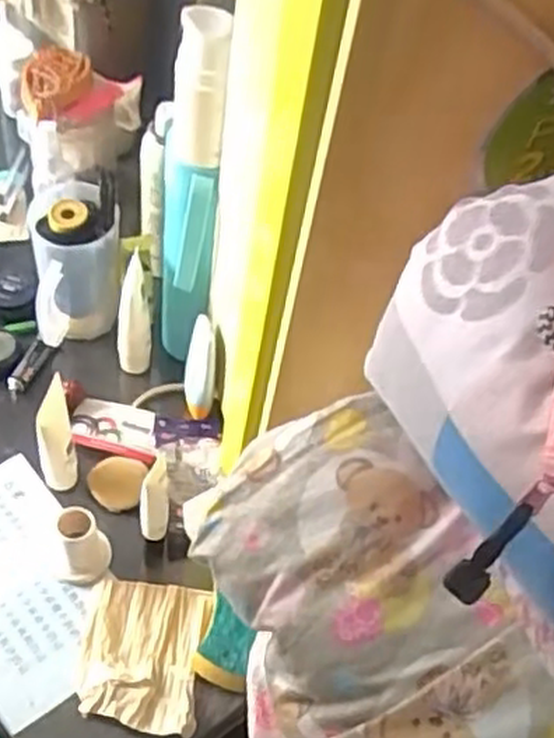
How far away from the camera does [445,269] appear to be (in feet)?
1.044

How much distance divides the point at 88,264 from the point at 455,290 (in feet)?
1.836

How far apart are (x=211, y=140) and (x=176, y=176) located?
4.9cm

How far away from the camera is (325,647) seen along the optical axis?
1.297 ft

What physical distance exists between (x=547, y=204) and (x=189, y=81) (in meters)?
0.377

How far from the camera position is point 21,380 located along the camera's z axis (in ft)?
2.568

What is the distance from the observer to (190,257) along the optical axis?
2.299 feet

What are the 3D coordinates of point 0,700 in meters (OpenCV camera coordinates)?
(-0.213, 0.254, 0.602)

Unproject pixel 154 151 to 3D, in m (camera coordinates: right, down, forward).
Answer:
(-0.111, -0.182, 0.788)

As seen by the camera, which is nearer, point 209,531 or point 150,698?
point 209,531

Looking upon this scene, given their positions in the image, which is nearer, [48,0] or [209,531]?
[209,531]

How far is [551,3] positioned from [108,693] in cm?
49.2

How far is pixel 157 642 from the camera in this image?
2.111 ft

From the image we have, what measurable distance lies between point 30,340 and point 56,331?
0.177 ft

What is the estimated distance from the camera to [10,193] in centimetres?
95.0

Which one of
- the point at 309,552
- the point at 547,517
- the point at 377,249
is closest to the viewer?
the point at 547,517

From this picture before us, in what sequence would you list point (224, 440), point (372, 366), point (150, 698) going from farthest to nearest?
point (224, 440), point (150, 698), point (372, 366)

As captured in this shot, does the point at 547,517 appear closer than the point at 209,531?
Yes

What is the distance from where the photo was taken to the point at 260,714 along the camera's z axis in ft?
1.699

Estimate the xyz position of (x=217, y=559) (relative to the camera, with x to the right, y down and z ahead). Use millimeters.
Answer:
(-32, 101, 438)

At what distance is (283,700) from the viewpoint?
1.387 feet

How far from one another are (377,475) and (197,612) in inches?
11.37

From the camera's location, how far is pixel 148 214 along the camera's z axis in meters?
0.841
